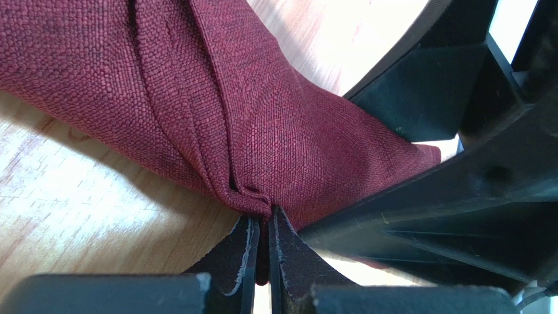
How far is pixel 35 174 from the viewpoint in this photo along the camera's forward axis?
8.9cm

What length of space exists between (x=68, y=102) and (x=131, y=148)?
0.069 feet

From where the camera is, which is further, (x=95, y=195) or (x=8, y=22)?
(x=95, y=195)

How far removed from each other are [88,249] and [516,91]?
0.15 m

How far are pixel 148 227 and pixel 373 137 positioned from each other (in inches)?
4.16

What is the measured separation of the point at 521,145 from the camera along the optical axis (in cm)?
8.3

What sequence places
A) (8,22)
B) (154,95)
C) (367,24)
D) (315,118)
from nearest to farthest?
(8,22)
(154,95)
(315,118)
(367,24)

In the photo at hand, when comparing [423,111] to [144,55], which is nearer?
[144,55]

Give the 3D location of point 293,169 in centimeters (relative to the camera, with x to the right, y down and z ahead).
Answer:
(0.5, 0.5, 12.9)

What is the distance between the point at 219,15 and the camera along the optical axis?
0.381ft

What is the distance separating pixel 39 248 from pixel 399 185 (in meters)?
0.11

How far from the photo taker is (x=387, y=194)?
112 millimetres

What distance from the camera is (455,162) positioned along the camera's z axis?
0.10 metres

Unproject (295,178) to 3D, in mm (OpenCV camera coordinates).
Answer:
(6, 8, 130)

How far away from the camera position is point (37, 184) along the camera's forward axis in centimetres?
9.0

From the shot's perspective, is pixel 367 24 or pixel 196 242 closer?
pixel 196 242

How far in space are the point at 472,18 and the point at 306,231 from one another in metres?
0.10

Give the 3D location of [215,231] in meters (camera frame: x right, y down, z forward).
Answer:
(-0.026, 0.031, 0.135)

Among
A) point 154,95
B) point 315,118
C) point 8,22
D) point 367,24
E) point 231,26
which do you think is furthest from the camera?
point 367,24

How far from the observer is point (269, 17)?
17.1cm

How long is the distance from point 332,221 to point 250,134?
44mm

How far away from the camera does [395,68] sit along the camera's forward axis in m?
0.15

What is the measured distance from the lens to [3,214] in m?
0.08
